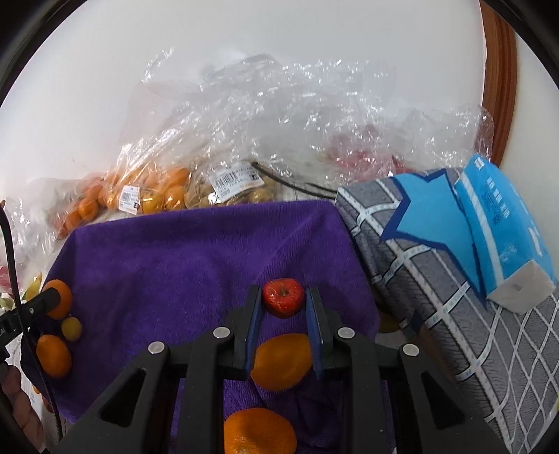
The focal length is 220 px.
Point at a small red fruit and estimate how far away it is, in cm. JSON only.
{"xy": [284, 296], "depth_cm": 10.9}
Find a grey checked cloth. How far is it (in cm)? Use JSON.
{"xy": [436, 280], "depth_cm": 10.8}
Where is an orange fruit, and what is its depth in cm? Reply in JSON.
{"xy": [282, 361], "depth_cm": 10.0}
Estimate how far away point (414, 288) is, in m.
0.110
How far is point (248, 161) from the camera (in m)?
0.236
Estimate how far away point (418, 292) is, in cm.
10.7
